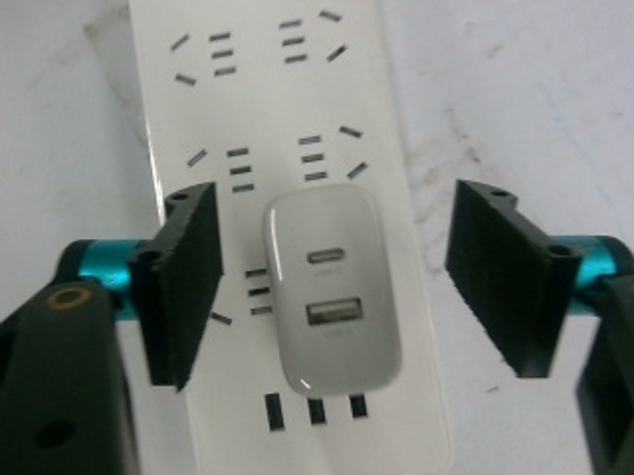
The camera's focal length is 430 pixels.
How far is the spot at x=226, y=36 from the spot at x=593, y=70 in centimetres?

14.6 centimeters

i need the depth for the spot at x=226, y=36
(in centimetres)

14.4 centimeters

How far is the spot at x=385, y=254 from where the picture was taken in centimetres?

13.5 centimeters

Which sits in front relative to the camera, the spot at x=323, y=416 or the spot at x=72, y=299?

the spot at x=72, y=299

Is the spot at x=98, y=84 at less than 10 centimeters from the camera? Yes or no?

no

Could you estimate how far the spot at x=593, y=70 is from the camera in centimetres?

17.7 centimeters

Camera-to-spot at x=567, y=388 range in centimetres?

17.1 centimeters

